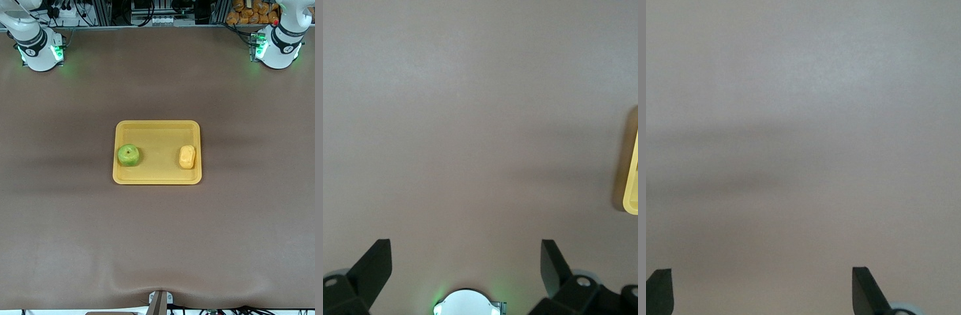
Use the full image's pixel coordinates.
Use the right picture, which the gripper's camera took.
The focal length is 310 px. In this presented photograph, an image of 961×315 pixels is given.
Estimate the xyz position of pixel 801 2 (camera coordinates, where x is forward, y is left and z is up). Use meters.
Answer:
(0.578, 0.005, 0.292)

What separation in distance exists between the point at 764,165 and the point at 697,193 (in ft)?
0.515

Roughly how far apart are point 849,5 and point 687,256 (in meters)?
0.628

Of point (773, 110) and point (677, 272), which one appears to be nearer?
point (773, 110)

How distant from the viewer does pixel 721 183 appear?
642 millimetres

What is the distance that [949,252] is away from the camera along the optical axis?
698mm

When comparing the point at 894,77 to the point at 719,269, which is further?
the point at 719,269

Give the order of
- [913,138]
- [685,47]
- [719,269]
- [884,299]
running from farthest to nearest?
[719,269]
[913,138]
[685,47]
[884,299]

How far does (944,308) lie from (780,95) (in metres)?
0.619

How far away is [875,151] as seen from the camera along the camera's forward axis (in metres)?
0.643

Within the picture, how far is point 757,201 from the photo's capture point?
65.4 centimetres

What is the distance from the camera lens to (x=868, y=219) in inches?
26.51

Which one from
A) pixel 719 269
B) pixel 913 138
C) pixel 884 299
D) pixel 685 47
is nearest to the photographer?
pixel 884 299

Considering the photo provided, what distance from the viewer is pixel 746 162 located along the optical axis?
2.083 ft

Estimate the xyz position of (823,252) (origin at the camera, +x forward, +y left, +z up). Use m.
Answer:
(0.685, -0.043, -0.212)

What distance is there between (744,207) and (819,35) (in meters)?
0.385

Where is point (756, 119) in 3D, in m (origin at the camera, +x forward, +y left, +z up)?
(0.619, 0.095, 0.077)

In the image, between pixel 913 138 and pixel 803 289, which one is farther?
pixel 803 289

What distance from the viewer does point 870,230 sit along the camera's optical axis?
2.229 ft

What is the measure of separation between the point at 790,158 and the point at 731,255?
0.260 metres

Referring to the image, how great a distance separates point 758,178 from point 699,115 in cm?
17.7

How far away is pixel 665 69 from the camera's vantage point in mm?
590

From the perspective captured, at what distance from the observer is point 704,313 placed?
70.6 cm
